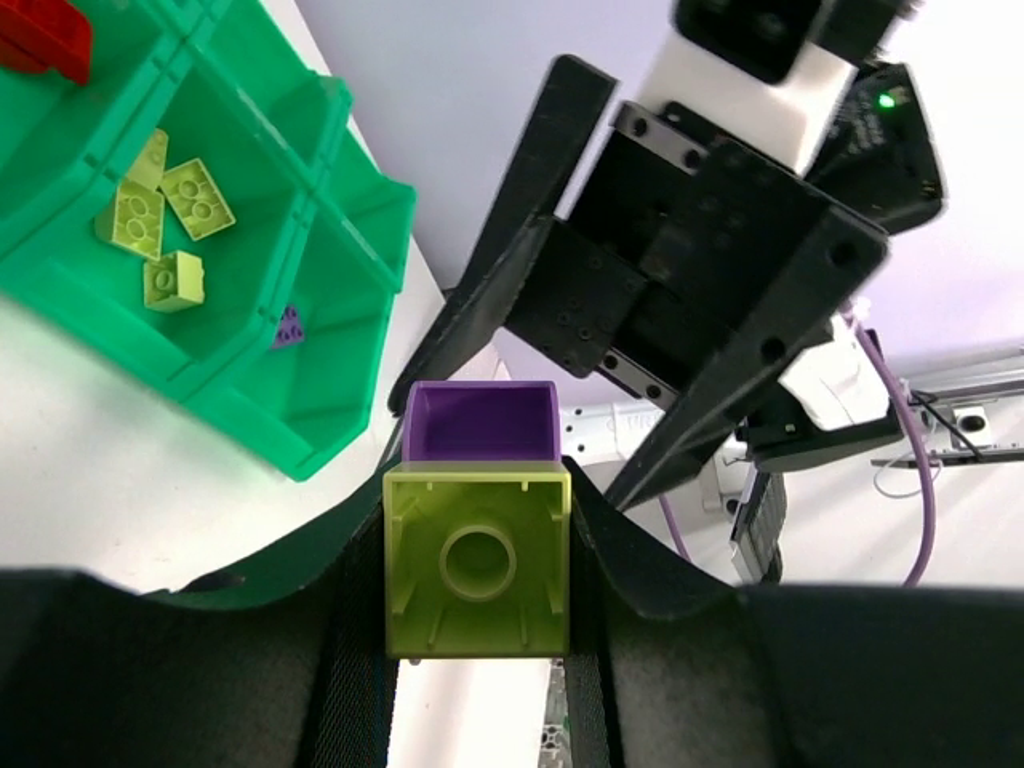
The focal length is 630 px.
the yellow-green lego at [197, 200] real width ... 0.033 metres
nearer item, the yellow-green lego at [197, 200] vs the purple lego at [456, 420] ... the purple lego
